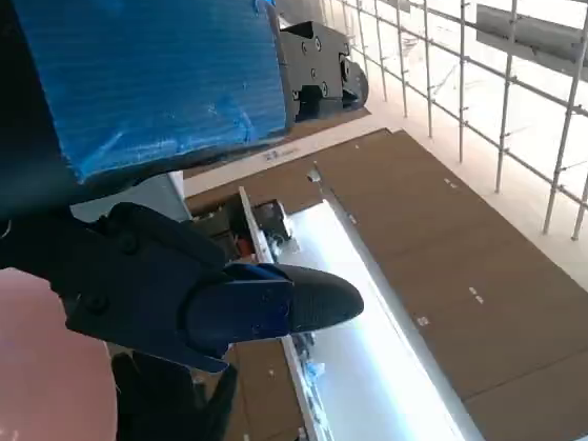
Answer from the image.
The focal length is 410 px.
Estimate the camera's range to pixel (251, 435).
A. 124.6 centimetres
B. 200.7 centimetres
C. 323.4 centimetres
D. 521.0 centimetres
B
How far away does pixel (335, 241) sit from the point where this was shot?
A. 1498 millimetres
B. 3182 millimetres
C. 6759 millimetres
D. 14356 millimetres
B
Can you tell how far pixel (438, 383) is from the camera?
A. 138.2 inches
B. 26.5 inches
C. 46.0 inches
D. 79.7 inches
D
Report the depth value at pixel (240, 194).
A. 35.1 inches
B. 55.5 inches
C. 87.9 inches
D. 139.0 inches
D
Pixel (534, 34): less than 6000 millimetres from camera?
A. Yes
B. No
A
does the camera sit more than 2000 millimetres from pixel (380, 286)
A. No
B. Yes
B
